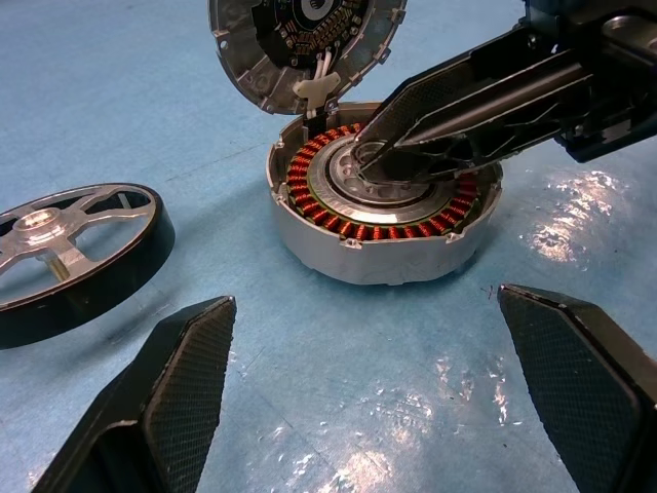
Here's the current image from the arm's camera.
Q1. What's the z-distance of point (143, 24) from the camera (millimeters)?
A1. The depth is 336 mm.

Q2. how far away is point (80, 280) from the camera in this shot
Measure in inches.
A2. I'd estimate 4.8 in.

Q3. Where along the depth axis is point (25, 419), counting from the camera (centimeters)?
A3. The depth is 12.7 cm.

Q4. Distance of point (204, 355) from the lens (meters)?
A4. Close to 0.084 m.

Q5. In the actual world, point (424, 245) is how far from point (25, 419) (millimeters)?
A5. Somewhere around 142 mm.

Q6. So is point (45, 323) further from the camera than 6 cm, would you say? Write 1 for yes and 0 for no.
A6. 1

